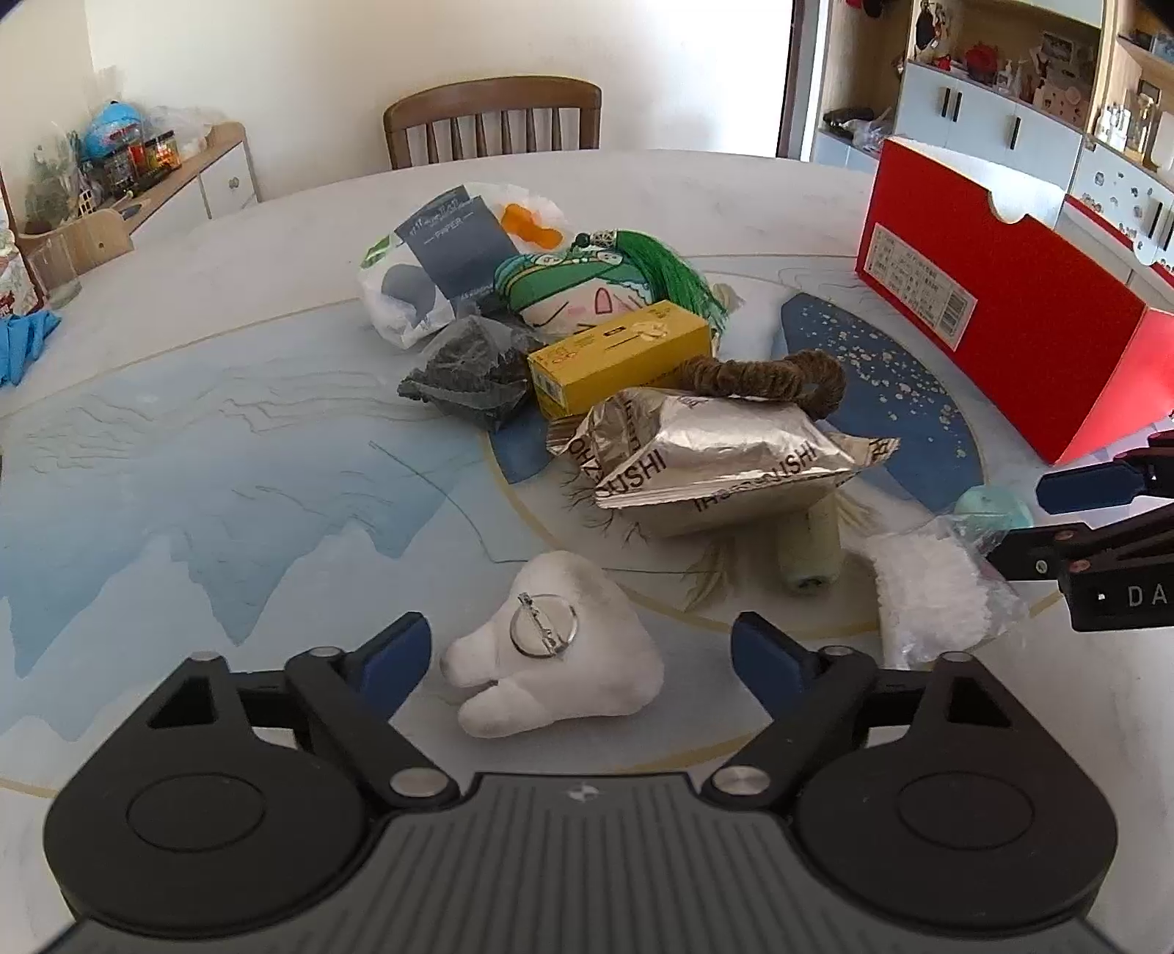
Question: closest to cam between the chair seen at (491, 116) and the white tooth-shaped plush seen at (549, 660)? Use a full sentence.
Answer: In the comparison between the chair seen at (491, 116) and the white tooth-shaped plush seen at (549, 660), the closer to the camera is the white tooth-shaped plush.

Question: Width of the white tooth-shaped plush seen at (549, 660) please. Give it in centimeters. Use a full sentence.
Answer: The real width of the white tooth-shaped plush seen at (549, 660) is roughly 5.7 cm.

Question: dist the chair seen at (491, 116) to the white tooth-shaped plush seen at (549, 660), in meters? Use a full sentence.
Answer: The Euclidean distance from the chair seen at (491, 116) to the white tooth-shaped plush seen at (549, 660) measures 1.205 m.

